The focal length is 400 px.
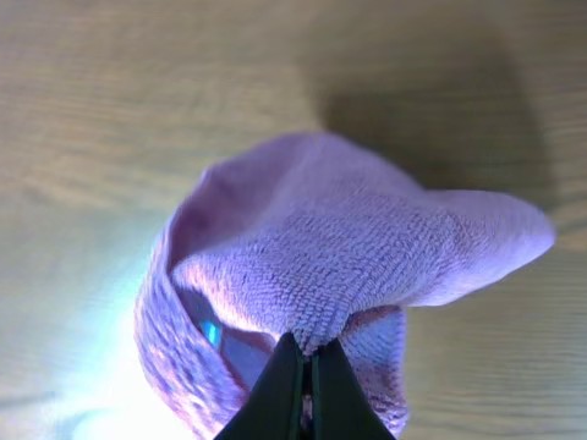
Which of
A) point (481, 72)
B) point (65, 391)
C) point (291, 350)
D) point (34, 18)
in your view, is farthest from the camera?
point (65, 391)

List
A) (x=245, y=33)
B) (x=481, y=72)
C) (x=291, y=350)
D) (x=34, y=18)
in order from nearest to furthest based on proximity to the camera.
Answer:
1. (x=291, y=350)
2. (x=481, y=72)
3. (x=245, y=33)
4. (x=34, y=18)

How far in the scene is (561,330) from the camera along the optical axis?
316 millimetres

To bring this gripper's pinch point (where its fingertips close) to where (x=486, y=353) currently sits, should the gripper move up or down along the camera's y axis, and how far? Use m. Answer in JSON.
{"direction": "down", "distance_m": 0.078}

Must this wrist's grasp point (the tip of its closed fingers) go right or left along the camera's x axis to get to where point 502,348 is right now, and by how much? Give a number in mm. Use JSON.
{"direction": "right", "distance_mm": 171}

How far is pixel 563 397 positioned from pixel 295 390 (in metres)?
0.36

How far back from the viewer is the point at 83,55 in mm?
345

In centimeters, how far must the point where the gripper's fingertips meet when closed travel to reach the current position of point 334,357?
1.6

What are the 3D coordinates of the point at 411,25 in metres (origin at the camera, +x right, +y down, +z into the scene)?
(0.094, -0.155, 0.310)

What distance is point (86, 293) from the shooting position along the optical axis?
36.6 centimetres

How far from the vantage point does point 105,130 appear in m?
0.35

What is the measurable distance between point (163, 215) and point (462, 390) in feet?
0.98

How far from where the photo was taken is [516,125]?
0.31 meters

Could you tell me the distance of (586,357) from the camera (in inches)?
12.44

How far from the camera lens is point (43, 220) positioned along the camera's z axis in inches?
14.34

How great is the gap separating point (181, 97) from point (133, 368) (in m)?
0.25

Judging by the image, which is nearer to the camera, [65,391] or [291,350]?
[291,350]

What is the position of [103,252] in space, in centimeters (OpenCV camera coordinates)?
(-17.0, 2.9, 36.0)

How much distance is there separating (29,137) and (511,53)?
0.41 metres

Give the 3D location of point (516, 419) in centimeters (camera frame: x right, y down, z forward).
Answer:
(18.9, 17.0, 32.8)

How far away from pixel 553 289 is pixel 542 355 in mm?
56

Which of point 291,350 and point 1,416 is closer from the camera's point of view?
point 291,350

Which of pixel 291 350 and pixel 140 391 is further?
pixel 140 391

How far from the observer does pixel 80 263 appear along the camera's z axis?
1.194ft

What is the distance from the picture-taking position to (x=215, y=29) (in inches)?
12.95

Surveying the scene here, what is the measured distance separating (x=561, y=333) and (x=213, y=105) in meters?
0.34

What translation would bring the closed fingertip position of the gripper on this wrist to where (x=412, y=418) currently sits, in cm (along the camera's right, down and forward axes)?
(10.1, 13.8, 24.4)
